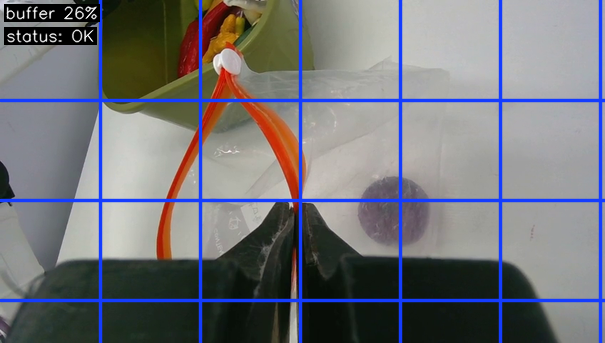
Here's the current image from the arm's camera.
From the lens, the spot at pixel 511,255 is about 0.314m away.
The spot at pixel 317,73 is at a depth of 0.430m.
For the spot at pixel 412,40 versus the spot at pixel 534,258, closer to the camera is the spot at pixel 534,258.
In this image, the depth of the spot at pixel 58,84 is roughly 0.626m.
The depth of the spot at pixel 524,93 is 0.340m.
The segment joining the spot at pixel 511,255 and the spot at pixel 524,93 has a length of 0.178m.
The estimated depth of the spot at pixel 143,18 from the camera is 0.506m.
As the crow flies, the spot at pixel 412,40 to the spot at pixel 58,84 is 0.684m.
